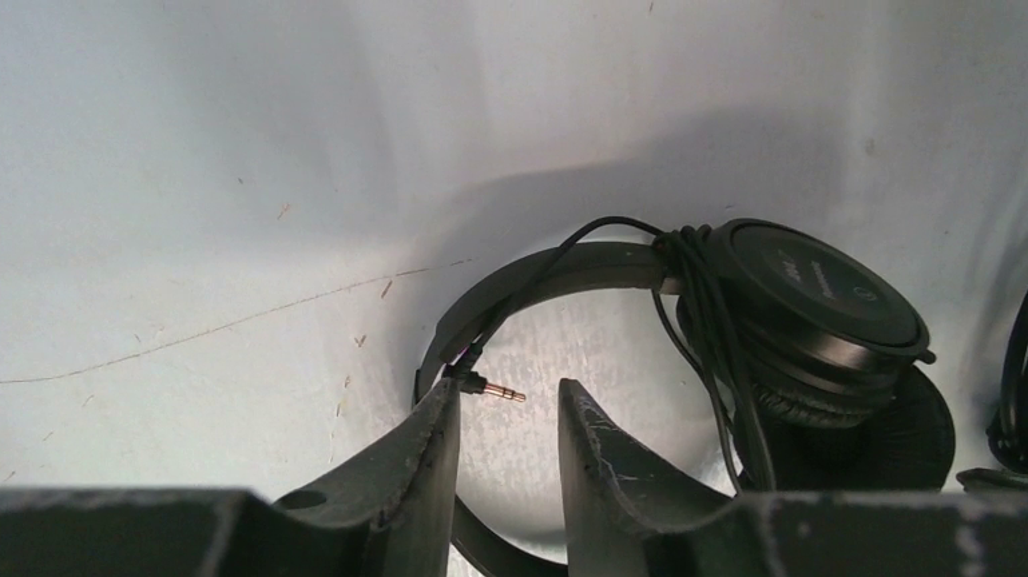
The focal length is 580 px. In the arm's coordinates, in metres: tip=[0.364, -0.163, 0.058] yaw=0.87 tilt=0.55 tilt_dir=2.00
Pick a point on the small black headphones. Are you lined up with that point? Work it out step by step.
Small black headphones: pixel (804, 330)
Going straight down, the gripper lands at: (488, 351)
Gap right in the image ≈ 0.079 m
Gap up in the image ≈ 0.013 m
Image right, in the arm's axes = (cos(yaw), sin(yaw)) = (cos(0.87), sin(0.87)) = (0.645, 0.764)
Image up, in the arm's axes = (-sin(yaw), cos(yaw)) = (-0.764, 0.645)
Move = gap right × image right + gap up × image up = 0.079 × (0.645, 0.764) + 0.013 × (-0.764, 0.645) = (0.041, 0.069) m
Target = tip + move = (0.364, -0.163) + (0.041, 0.069) = (0.405, -0.094) m
Distance to move = √(0.041² + 0.069²) = 0.080 m
Lined up (within 0.02 m)? 0.080 ≥ 0.02, so no
